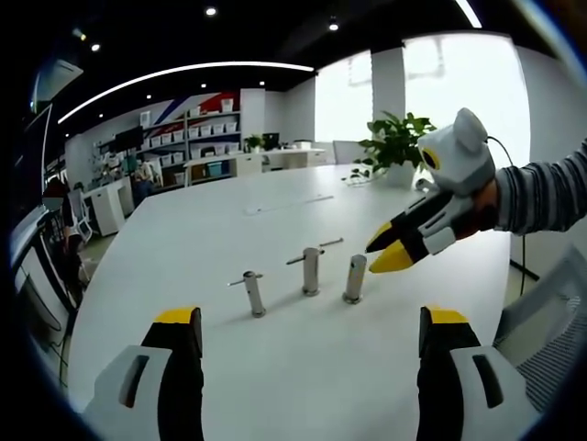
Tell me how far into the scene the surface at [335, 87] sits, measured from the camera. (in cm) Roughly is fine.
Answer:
339
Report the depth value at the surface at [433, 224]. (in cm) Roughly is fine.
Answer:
16
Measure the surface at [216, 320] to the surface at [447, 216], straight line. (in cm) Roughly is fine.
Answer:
28
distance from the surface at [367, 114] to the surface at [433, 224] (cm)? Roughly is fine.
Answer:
354
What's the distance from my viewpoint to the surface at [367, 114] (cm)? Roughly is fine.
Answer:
294
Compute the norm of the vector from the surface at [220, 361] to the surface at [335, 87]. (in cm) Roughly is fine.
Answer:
454
